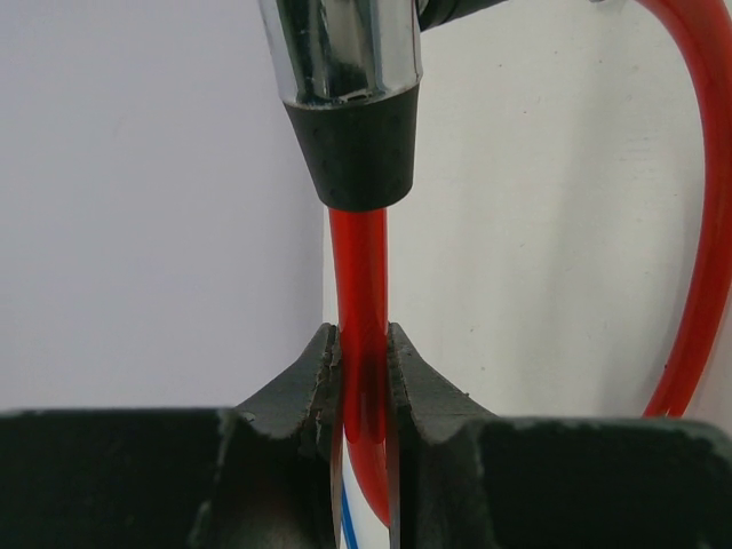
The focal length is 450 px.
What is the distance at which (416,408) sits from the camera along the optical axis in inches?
3.07

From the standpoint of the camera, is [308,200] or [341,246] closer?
[341,246]

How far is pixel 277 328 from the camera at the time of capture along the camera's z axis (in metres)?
0.595

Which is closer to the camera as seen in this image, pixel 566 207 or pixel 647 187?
pixel 647 187

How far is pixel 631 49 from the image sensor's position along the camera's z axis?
0.199 metres

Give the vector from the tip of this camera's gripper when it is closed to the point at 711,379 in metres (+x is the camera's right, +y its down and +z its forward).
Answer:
(0.140, 0.023, 0.030)

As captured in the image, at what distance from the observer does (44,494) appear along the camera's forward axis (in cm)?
3.1

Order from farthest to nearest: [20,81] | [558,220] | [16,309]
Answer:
1. [16,309]
2. [20,81]
3. [558,220]

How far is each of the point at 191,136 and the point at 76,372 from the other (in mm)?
298

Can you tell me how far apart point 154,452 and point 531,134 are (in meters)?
0.265

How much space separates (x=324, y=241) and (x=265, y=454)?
1.711ft

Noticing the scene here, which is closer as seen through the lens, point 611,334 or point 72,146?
point 611,334

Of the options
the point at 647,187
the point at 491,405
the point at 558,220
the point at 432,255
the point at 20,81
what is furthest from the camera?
the point at 20,81

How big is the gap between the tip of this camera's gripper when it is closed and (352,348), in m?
0.038

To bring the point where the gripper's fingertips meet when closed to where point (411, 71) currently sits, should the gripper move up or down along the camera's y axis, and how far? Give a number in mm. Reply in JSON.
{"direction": "up", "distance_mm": 51}

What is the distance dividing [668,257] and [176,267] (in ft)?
1.600

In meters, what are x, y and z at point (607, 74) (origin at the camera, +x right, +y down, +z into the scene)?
(0.114, -0.097, 0.210)

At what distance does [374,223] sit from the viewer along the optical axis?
0.295 ft

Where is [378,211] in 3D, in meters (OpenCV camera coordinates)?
(0.002, -0.013, 0.088)

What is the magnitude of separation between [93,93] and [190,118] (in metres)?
0.096

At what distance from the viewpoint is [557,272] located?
245 mm

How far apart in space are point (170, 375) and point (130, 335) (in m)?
0.069

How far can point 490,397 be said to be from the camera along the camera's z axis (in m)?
0.301

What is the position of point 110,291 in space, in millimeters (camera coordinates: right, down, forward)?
(-289, 14, 502)

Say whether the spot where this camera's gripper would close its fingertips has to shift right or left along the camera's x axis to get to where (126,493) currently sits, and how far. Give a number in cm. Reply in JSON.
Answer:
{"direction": "left", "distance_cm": 1.7}

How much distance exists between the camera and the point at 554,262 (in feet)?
0.808

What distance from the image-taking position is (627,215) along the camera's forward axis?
0.680 ft
